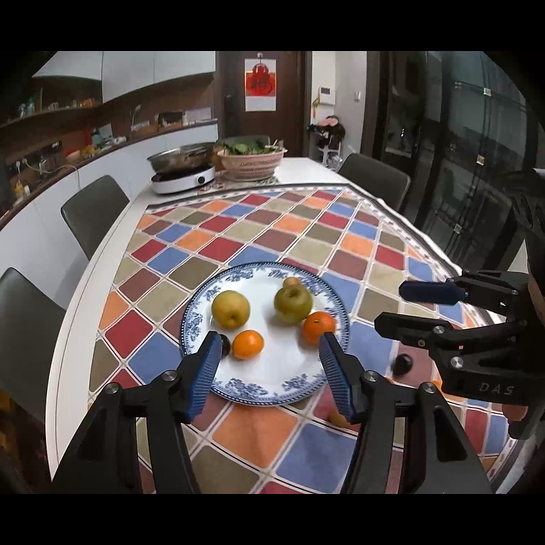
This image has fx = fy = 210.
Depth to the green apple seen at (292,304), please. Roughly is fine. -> Around 243 mm.
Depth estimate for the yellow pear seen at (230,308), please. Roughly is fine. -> Depth: 239 mm.
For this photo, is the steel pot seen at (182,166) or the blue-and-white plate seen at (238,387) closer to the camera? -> The blue-and-white plate, I think.
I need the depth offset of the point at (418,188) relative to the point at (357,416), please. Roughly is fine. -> The point at (418,188) sits 1100 mm further back.
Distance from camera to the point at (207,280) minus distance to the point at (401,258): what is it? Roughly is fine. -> Close to -70 mm.
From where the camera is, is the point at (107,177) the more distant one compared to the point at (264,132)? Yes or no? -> No
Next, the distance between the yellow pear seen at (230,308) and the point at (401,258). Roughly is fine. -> Somewhere around 363 mm.
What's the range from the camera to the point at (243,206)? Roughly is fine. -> Its depth is about 528 mm.
